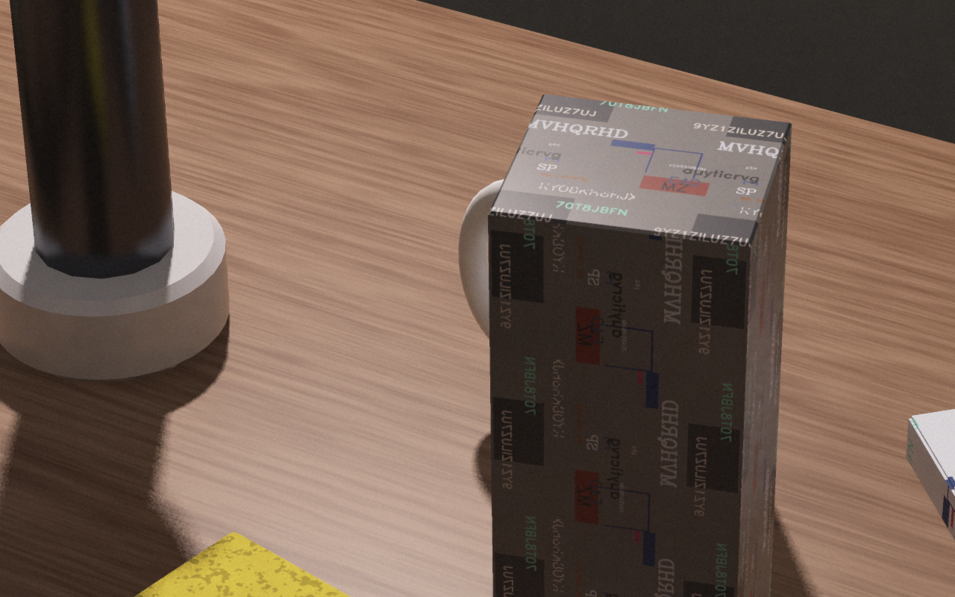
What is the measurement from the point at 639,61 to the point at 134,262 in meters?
0.281

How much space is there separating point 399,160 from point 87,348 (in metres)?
0.186

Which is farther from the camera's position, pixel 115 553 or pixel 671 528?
pixel 115 553

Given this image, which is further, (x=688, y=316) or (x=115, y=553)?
(x=115, y=553)

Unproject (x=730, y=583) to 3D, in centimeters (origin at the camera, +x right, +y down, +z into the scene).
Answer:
(7.1, 8.0, 94.7)

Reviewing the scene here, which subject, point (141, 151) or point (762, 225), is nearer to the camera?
point (762, 225)

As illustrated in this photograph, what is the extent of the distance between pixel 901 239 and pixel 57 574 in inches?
14.02

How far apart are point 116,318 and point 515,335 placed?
295 mm

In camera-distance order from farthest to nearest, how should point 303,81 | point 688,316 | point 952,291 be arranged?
1. point 303,81
2. point 952,291
3. point 688,316

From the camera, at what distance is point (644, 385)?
0.916m

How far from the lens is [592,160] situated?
0.919 m

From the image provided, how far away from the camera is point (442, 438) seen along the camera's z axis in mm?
1168

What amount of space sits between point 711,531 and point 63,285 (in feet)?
1.094

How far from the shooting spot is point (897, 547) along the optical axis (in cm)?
111.5

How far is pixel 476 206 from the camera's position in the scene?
114.1 centimetres

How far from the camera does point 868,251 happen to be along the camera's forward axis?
1.262 metres

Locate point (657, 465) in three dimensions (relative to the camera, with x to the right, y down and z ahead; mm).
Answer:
(50, 46, 930)

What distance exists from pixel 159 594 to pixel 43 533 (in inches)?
3.28

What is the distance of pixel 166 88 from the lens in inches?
53.90

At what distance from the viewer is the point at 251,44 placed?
1398 millimetres

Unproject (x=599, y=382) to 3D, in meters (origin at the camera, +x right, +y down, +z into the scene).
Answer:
(0.033, 0.023, 0.919)

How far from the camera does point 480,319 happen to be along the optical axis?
1166 mm

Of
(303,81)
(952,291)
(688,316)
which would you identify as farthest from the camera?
(303,81)
